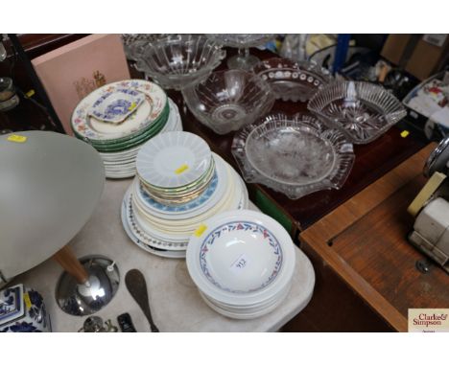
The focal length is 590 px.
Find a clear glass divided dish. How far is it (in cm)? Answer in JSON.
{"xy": [293, 154], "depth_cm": 132.8}
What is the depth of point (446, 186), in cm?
113.2
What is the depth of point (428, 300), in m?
1.13
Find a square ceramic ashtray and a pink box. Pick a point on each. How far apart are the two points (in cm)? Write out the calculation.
Square ceramic ashtray: pixel (116, 105), depth ≈ 133.0 cm
Pink box: pixel (81, 71), depth ≈ 134.0 cm
Difference in the image plane ≈ 11.5 cm
Depth difference = 134.0 − 133.0 = 1.0 cm
Distance = √(difference in the image plane² + depth difference²) = √(11.5² + 1.0²) = 11.5 cm
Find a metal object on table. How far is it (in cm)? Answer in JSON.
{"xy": [140, 294], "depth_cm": 114.7}
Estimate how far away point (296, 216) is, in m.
1.23
